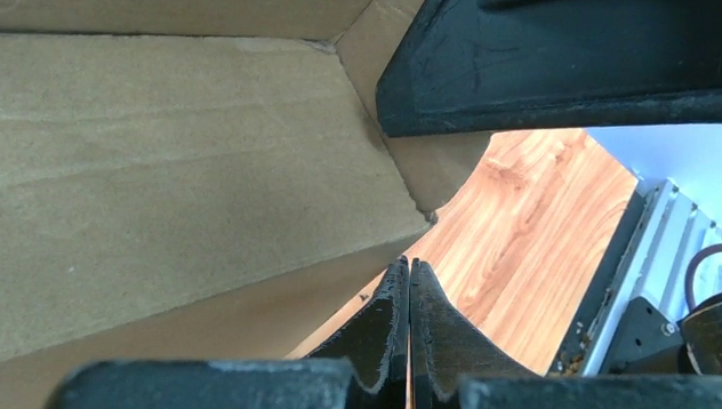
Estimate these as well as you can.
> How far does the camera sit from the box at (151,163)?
3.6 inches from the camera.
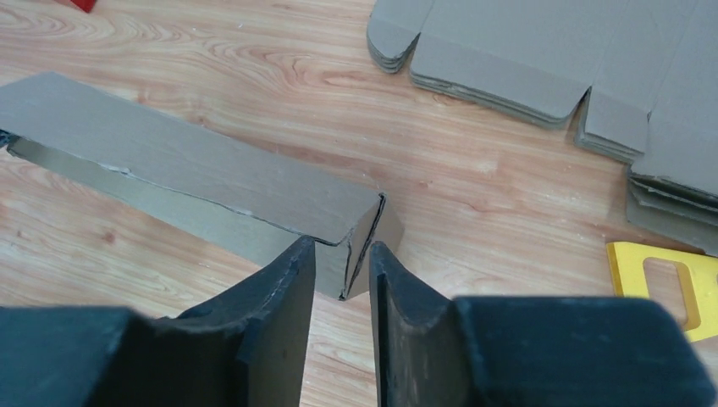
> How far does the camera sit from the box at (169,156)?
7.9 inches from the camera.
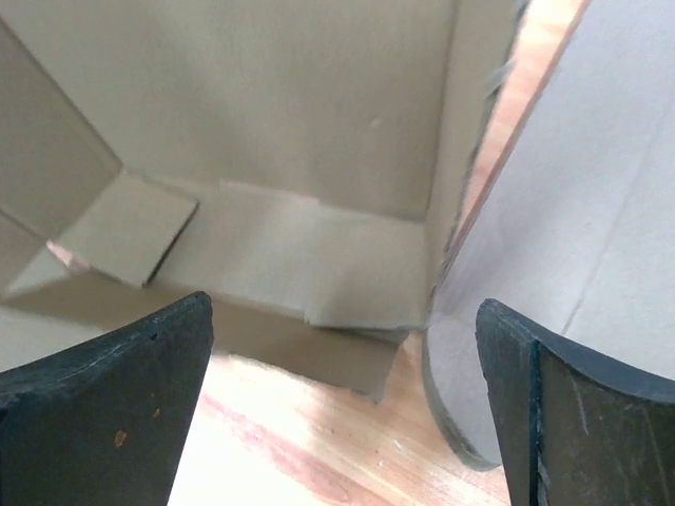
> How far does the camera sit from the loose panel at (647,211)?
8.2 inches from the camera.
